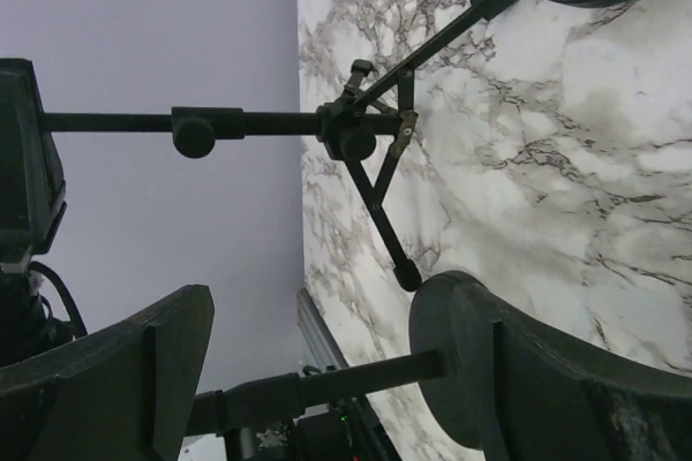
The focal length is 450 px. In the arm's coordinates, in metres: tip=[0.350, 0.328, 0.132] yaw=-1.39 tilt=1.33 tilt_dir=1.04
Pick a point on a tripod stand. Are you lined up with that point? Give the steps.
Tripod stand: at (340, 125)
Spot straight below the gripper: (600, 263)
Error right in the picture ≈ -0.135 m
Error up in the picture ≈ 0.061 m
Picture right, in the arm's axes = (cos(yaw), sin(yaw)) = (cos(-1.39), sin(-1.39)) = (0.180, -0.984)
Picture up, in the arm's axes = (-sin(yaw), cos(yaw)) = (0.984, 0.180)
Move = error right × picture right + error up × picture up = -0.135 × (0.180, -0.984) + 0.061 × (0.984, 0.180) = (0.036, 0.144) m
Target = tip + move = (0.350, 0.328) + (0.036, 0.144) = (0.386, 0.472) m
Length of the move = √(0.036² + 0.144²) = 0.148 m
Lined up (within 0.02 m)? 0.148 ≥ 0.02, so no
